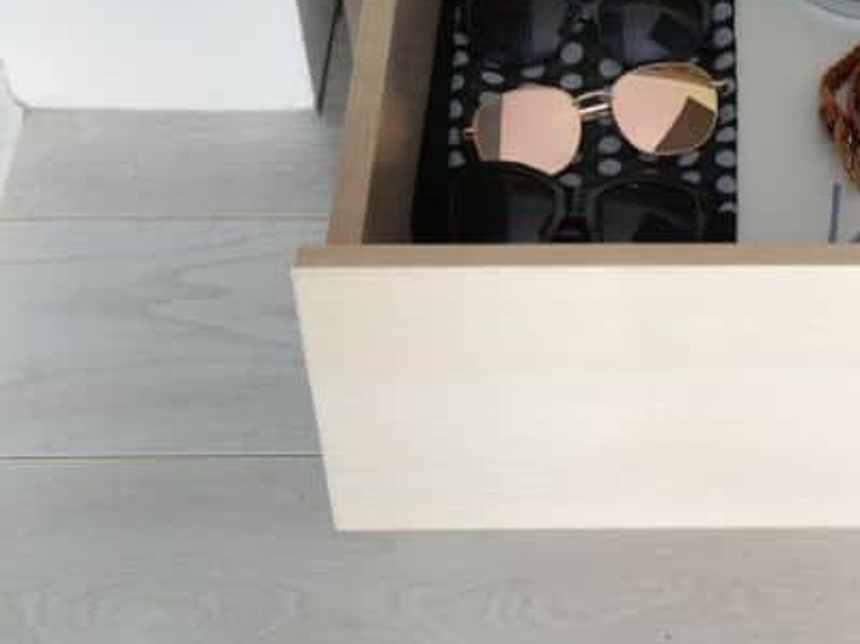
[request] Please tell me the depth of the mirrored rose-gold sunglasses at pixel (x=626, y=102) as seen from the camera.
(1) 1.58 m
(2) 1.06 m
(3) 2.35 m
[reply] (3)
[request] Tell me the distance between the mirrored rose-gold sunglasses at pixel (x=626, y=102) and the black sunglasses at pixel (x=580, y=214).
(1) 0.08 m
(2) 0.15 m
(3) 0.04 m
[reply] (1)
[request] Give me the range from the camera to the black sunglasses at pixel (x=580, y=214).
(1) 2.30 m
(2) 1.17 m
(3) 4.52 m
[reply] (1)
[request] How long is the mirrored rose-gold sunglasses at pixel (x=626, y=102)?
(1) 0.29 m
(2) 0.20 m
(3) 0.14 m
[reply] (3)
